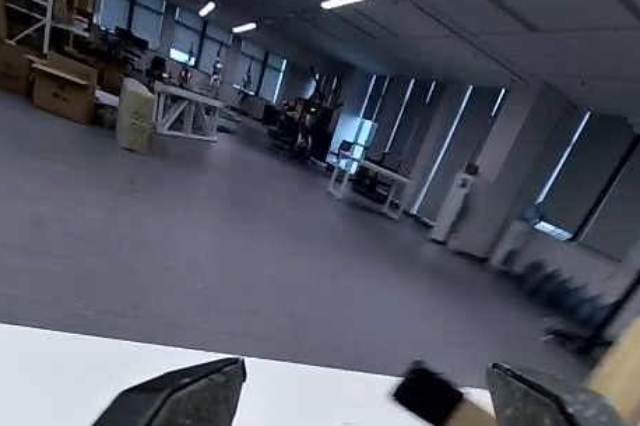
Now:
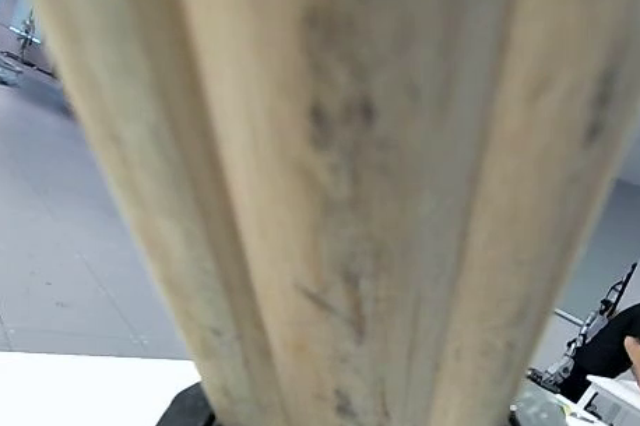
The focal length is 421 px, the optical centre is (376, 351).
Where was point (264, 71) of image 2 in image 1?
out of view
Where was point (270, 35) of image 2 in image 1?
out of view
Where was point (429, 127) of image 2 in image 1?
out of view
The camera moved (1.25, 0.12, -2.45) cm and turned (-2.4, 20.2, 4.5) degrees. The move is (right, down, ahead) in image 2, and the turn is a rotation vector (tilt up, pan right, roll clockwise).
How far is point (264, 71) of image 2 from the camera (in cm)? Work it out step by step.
In image 1: out of view, so can't triangulate
Depth by eye ≈ 3.5 cm
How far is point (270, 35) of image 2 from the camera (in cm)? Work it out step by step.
In image 1: out of view, so can't triangulate
Depth by eye ≈ 3.4 cm
